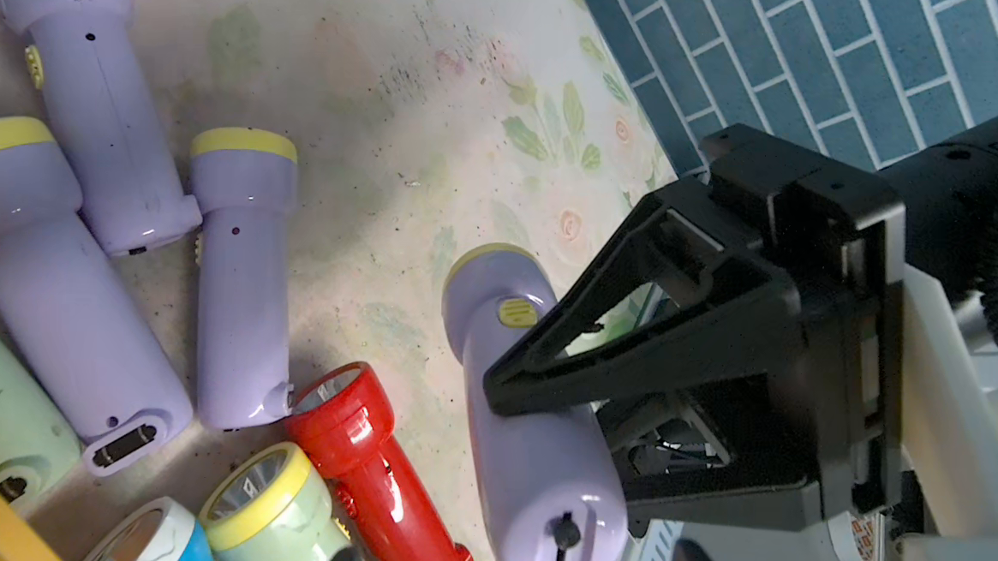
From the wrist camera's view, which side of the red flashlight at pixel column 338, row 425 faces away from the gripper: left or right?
Left

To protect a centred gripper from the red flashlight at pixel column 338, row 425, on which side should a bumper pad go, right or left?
Left

